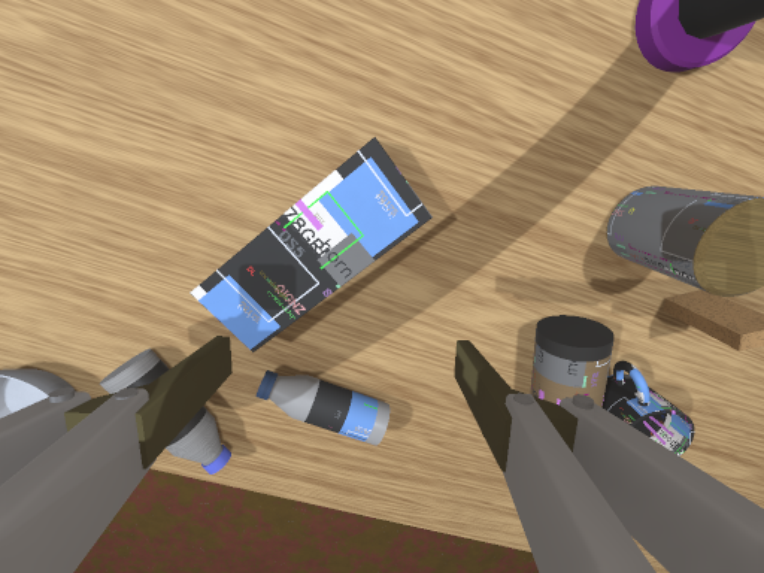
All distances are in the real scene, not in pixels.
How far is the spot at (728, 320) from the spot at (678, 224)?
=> 13.4 cm
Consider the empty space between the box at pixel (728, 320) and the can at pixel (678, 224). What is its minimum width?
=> 5.8 cm
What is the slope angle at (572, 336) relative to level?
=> 90°
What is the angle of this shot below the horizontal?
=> 69°
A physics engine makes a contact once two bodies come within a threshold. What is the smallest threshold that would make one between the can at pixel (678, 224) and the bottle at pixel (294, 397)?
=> 29.0 cm
